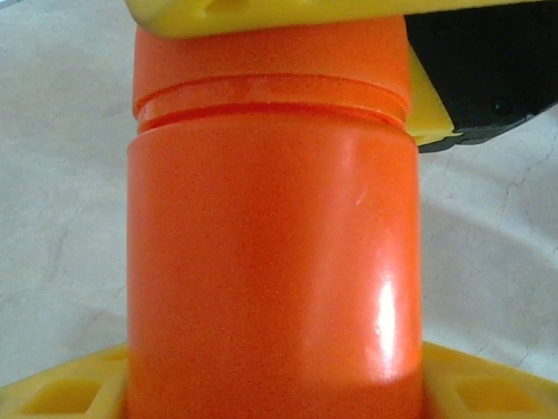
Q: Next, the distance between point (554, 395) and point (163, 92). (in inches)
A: 3.1 inches
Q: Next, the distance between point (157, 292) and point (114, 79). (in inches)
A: 14.9 inches
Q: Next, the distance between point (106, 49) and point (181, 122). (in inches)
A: 16.0 inches
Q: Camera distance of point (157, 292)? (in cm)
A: 6.2 centimeters
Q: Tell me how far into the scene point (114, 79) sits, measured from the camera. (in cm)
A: 38.2 centimeters
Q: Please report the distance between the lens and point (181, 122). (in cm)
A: 6.1 centimeters
